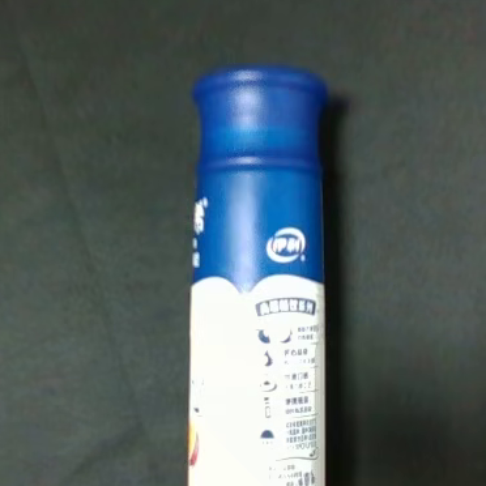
**Distance from the blue cap seen at [259, 110] to the bottle seen at [256, 393] (centimetres)? Number only.**
9.7

**Not the length, the width: how wide is the blue cap seen at [259, 110] (centimetres)? Number only.**
4.2

**The blue cap seen at [259, 110] — depth (centimetres)? Number only.**
27.1

**Give the depth of the bottle seen at [256, 393] relative to the camera. Give it in centimetres. Number only.**
27.2

